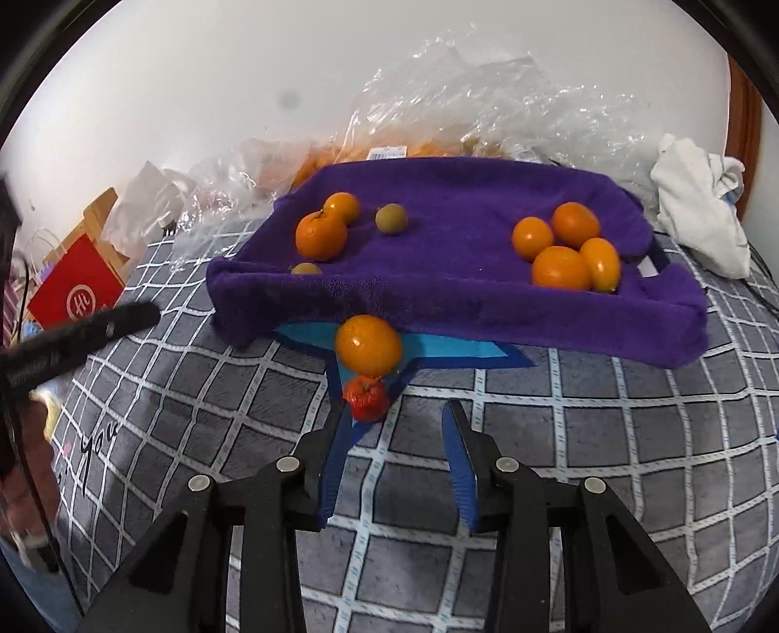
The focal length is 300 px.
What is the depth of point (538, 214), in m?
0.239
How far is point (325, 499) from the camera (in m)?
0.070
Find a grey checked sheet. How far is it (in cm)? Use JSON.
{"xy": [166, 405], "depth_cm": 16.3}
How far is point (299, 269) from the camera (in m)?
0.195
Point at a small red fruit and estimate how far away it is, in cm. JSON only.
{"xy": [366, 396], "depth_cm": 13.8}
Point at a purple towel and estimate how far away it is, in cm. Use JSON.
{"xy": [493, 304], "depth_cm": 14.7}
